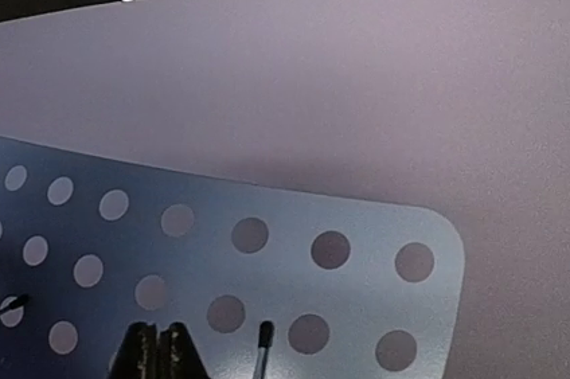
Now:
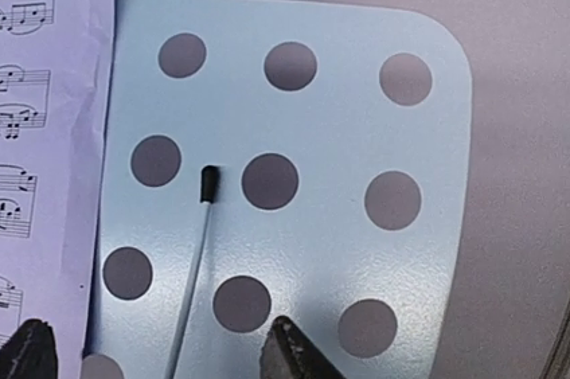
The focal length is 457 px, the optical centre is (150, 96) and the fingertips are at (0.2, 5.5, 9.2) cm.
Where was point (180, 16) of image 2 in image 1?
[249, 204]
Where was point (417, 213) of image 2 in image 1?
[412, 360]
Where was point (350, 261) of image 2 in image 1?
out of view
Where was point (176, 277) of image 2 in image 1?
out of view
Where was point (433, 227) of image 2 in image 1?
[423, 372]
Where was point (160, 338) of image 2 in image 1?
out of view
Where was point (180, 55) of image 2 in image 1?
[249, 235]
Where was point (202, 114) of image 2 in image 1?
[262, 282]
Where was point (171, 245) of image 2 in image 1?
[234, 375]
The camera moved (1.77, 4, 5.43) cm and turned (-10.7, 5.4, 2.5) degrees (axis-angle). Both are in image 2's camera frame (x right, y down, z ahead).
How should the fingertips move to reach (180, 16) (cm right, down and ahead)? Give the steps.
In image 1: (249, 204)
Lens distortion: small
Corrected for the turn = (249, 204) rotated by (10.7, -5.4, -2.5) degrees = (205, 112)
Parallax in y = 112 - 16 = 96 px
Pixels from centre = 112 - 96 = 16 px
Depth = (focal length * move down - pixels from centre * move ahead) / parallax = (457 * 4 - 16 * 5.43) / 96 = (1828 - 86.88) / 96 = 1741.12 / 96 = 18.1 cm
Right of the camera = (x - centre x) * depth / focal length = (180 - 150) * 18.1 / 457 = 1.2 cm
Down from the camera = (y - centre y) * depth / focal length = (16 - 96) * 18.1 / 457 = -3.2 cm
Offset = (right, down, depth) - fingertips = (1.2, -3.2, 18.1) - (0.2, 5.5, 9.2) = (1.0, -8.7, 8.9) cm
Would closing now pinch that exact spot? no
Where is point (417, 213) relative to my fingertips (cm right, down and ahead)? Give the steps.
In image 1: (412, 360)
Lens distortion: too large to triangulate
Depth ≈ 11.8 cm
Right of the camera ≈ 8.0 cm
Down from the camera ≈ 3.5 cm
Offset = (right, down, depth) - fingertips = (8.0, 3.5, 11.8) - (0.2, 5.5, 9.2) = (7.8, -2.0, 2.6) cm
Would closing now pinch that exact spot? no
